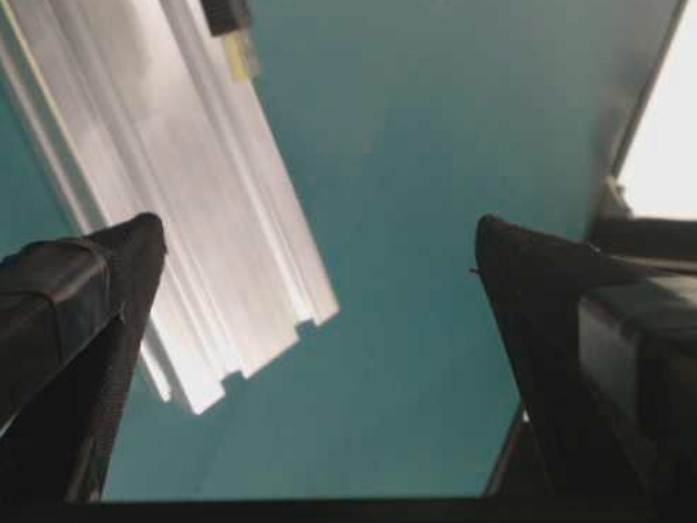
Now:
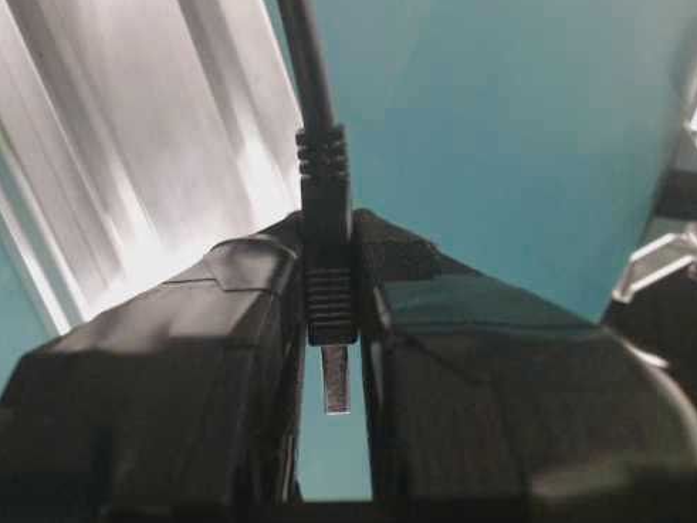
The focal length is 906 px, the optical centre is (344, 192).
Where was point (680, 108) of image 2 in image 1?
[603, 169]
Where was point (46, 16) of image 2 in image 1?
[126, 130]
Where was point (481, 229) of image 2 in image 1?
[440, 267]
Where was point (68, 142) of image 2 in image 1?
[142, 207]
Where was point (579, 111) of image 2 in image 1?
[514, 175]
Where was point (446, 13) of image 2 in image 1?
[399, 109]
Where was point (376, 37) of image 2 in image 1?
[347, 130]
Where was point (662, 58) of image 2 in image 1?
[582, 131]
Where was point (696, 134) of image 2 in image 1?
[621, 188]
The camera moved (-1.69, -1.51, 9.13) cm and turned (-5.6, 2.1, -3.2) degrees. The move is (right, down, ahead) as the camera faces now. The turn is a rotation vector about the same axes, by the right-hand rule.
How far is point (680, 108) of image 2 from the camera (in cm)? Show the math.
Match in image 1: (603, 169)
Lens distortion: small
Without the rotation = (603, 169) rotated by (5.6, -2.1, 3.2) degrees = (572, 94)
Shift in x = 572 - 680 = -108 px
Pixels from centre = 572 - 344 = 228 px
Depth = (focal length * move right - pixels from centre * move ahead) / shift = (906 * (-1.69) - 228 * 9.13) / (-108) = (-1531.14 - 2081.64) / (-108) = -3612.78 / (-108) = 33.5 cm
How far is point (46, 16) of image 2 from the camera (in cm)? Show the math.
Match in image 1: (126, 130)
Lens distortion: small
Without the rotation = (126, 130) rotated by (5.6, -2.1, 3.2) degrees = (94, 26)
Shift in x = 94 - 46 = 48 px
Pixels from centre = 94 - 344 = -250 px
Depth = (focal length * move right - pixels from centre * move ahead) / shift = (906 * (-1.69) - (-250) * 9.13) / 48 = (-1531.14 - (-2282.5)) / 48 = 751.36 / 48 = 15.7 cm
